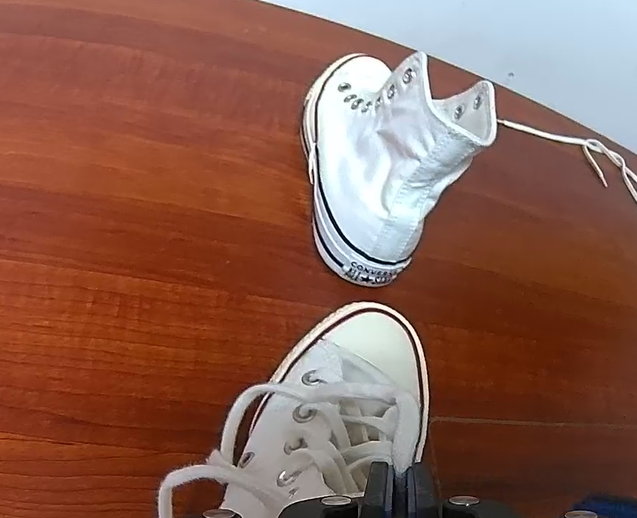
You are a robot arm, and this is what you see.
Question: What's the range from the camera to the spot at [307, 187]?
a: 41 cm
b: 28 cm
Answer: a

Question: The spot at [172, 130] and the spot at [633, 212]: which one is nearer to the camera?
a: the spot at [172, 130]
b: the spot at [633, 212]
Answer: a

Question: Need depth of the spot at [244, 366] from the camera.
a: 137 cm
b: 64 cm
c: 292 cm
d: 30 cm
Answer: d

Question: Report the depth value at the spot at [215, 153].
a: 71 cm
b: 40 cm
Answer: b

Question: Please determine how far apart the spot at [244, 366] and the spot at [633, 212] are.
a: 36 cm
b: 57 cm
Answer: b

Question: Can you tell if the spot at [8, 300] is closer to the camera than the spot at [479, 335]?
a: No
b: Yes
Answer: b

Question: Tell me the distance between the spot at [8, 300] and the spot at [172, 130].
a: 36 cm
b: 18 cm
c: 9 cm
d: 5 cm
Answer: b

